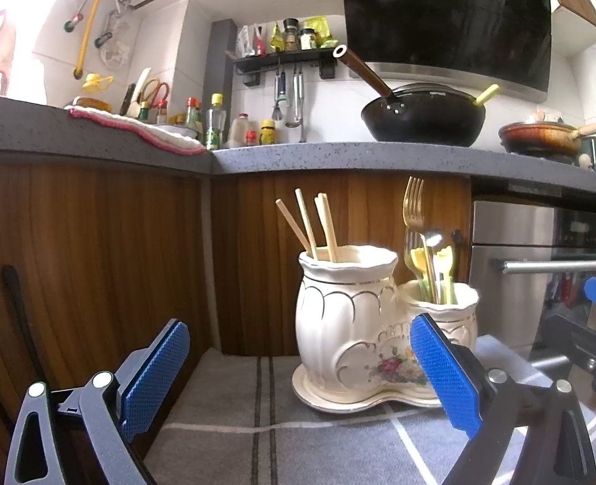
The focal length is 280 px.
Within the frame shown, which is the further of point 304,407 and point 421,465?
point 304,407

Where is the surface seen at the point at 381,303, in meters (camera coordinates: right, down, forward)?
(0.065, 0.047, 0.203)

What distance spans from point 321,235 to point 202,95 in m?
0.857

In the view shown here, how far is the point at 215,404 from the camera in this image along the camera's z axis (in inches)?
9.31

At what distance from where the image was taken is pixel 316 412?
0.755 feet

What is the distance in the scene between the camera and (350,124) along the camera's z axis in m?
0.950

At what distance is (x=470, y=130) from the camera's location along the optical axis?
554 mm

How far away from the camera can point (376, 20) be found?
0.718 meters

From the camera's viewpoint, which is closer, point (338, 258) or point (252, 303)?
point (338, 258)

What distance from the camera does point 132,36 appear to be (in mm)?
717

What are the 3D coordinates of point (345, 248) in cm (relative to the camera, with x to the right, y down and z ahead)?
(4.7, 0.6, 27.2)

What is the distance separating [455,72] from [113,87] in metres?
1.193

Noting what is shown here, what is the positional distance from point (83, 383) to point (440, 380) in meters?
0.319

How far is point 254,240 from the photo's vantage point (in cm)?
47.9

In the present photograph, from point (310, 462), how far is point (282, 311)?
0.326 meters

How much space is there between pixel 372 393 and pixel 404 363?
0.153ft

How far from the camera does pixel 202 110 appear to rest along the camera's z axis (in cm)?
73.1

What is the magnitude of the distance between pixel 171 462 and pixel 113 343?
16.7cm

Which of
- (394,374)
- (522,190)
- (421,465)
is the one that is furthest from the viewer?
(522,190)

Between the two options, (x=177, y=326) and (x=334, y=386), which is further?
(x=334, y=386)

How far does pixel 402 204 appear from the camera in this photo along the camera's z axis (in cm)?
42.1

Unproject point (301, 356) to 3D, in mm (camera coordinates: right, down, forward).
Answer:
(3, 104, 237)

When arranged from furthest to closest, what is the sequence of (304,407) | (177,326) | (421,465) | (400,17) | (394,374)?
1. (400,17)
2. (304,407)
3. (394,374)
4. (421,465)
5. (177,326)
